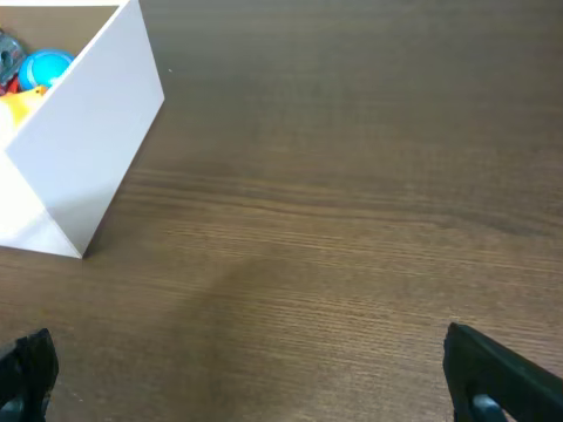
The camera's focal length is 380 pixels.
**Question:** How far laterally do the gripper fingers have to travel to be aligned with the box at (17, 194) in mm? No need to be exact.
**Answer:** About 130mm to the left.

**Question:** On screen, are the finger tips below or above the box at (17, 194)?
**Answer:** In the photo, the finger tips are below the box at (17, 194).

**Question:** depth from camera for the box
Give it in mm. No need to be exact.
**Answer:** It's roughly 220mm from the lens.

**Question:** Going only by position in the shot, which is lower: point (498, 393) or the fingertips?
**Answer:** In the shot, point (498, 393) appears lower than the fingertips.

